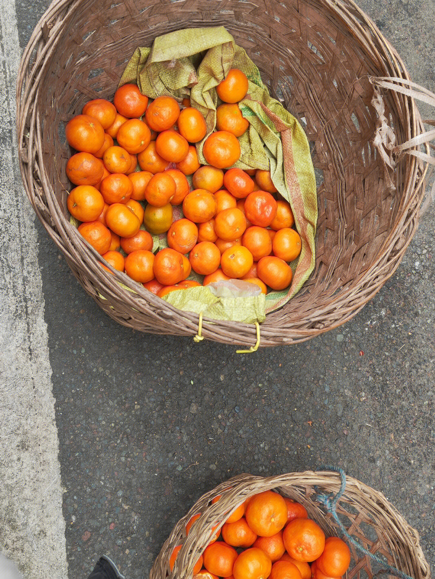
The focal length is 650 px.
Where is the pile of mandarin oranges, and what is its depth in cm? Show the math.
Position in the image: (157, 182)
Endpoints: (72, 119), (291, 274)
Apparent span = sqrt((291 - 72)^2 + (274 - 119)^2) = 268 px
Physical span ≈ 45.9 cm
Depth = focal length * physical span / apparent span = 650 * 45.9 / 268 = 111.3 cm
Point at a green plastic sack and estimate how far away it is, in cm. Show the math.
Position in the image: (258, 142)
Endpoints: (175, 31), (314, 263)
Apparent span = sqrt((314 - 175)^2 + (263 - 31)^2) = 270 px
Physical span ≈ 48.1 cm
Depth = focal length * physical span / apparent span = 650 * 48.1 / 270 = 115.8 cm
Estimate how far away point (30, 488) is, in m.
1.206
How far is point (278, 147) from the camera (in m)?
1.176
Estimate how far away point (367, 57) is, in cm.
105.7
